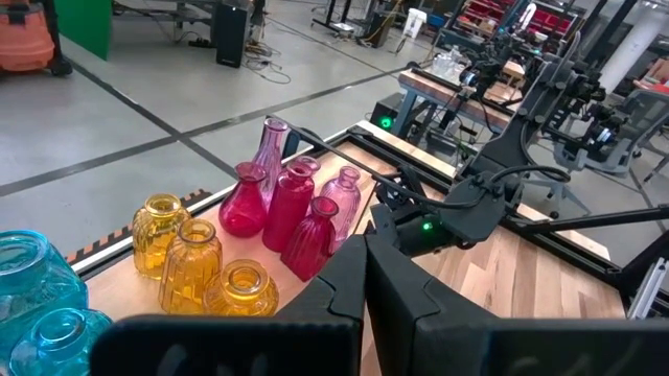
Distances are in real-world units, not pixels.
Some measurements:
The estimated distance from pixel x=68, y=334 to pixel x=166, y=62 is 339 centimetres.
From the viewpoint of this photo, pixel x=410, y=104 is 216 centimetres away.
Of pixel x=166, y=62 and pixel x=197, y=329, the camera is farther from pixel x=166, y=62.
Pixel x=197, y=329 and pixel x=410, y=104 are 226 centimetres apart.
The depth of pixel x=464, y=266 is 66 centimetres.
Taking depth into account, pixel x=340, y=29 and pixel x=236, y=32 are 277 centimetres apart.
